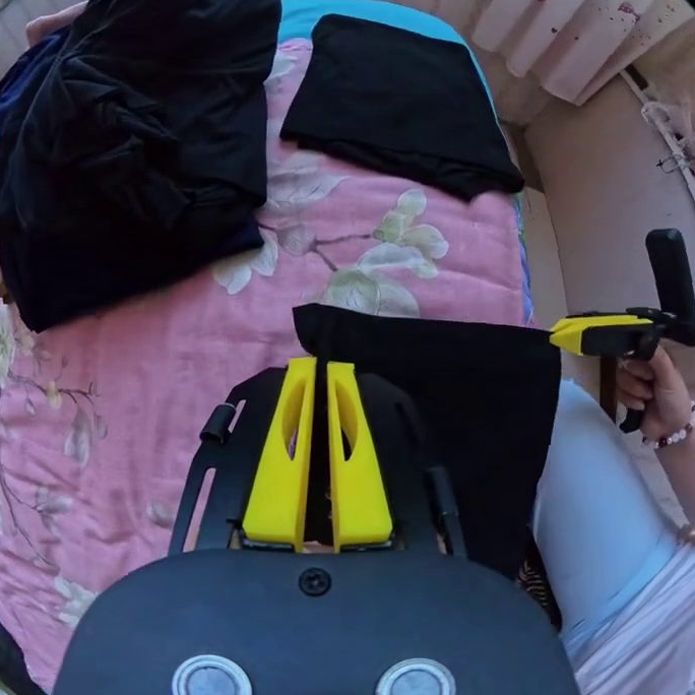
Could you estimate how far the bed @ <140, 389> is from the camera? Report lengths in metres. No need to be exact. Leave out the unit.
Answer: 0.20
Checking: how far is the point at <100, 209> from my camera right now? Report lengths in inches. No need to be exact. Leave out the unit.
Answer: 5
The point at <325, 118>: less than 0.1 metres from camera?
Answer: No
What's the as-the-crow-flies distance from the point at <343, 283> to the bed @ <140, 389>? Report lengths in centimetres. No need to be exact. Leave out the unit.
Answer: 19
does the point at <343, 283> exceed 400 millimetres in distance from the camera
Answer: No
